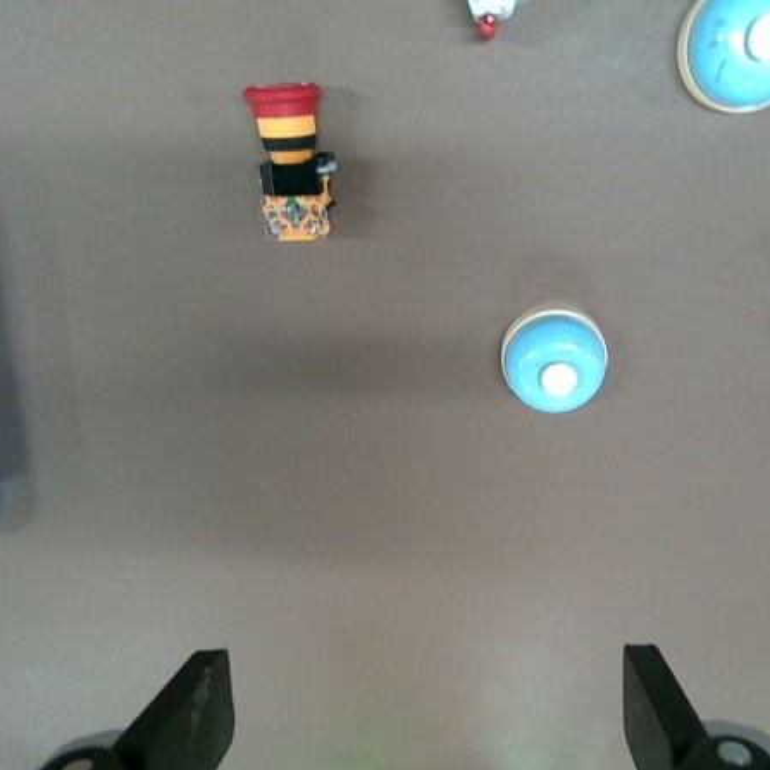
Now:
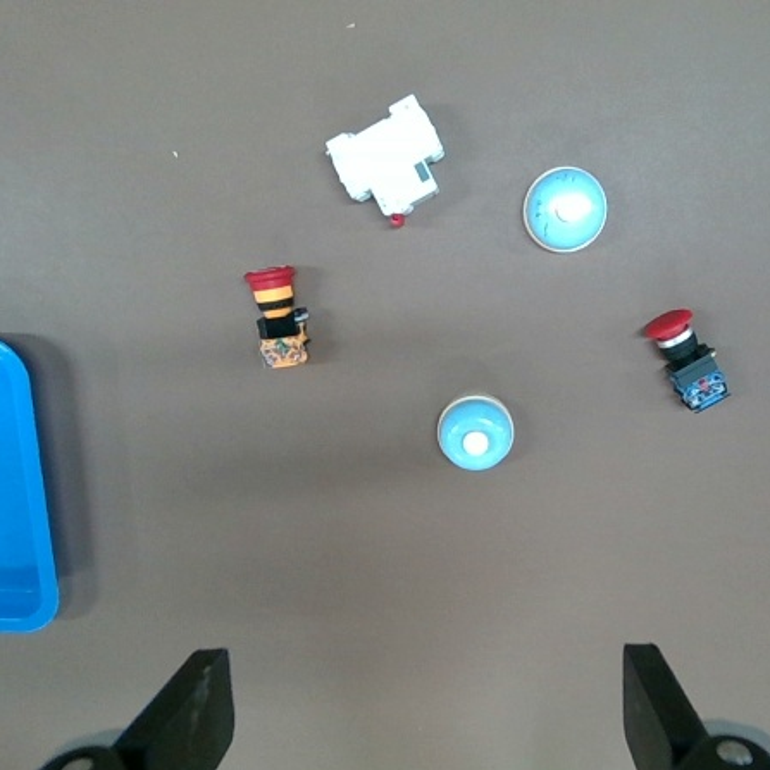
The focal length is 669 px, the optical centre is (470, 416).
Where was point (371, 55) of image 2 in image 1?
out of view
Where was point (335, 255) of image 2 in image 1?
[383, 75]
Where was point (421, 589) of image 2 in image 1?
[450, 546]
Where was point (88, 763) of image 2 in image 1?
on the gripper
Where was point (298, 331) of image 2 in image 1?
[321, 189]
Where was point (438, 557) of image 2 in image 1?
[478, 510]
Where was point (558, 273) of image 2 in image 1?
[713, 143]
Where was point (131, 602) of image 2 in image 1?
[79, 522]
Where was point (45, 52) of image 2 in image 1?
out of view
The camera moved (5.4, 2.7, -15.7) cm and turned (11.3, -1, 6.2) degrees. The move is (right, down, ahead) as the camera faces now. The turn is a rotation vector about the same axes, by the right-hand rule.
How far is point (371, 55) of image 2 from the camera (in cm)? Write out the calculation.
Same point in image 1: out of view, so can't triangulate
Depth ≈ 50.0 cm
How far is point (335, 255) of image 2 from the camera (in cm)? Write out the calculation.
Same point in image 1: (383, 75)
Lens distortion: small
Corrected for the turn = (383, 75) rotated by (-11.3, 1, -6.2) degrees = (374, 238)
Parallax in x = 374 − 335 = 39 px
Pixels from centre = 374 − 470 = -96 px
Depth = (focal length × move right − pixels from centre × move ahead) / parallax = (669 × 5.4 − (-96) × (-15.7)) / 39 = (3612.6 − 1507.2) / 39 = 2105.4 / 39 = 54.0 cm
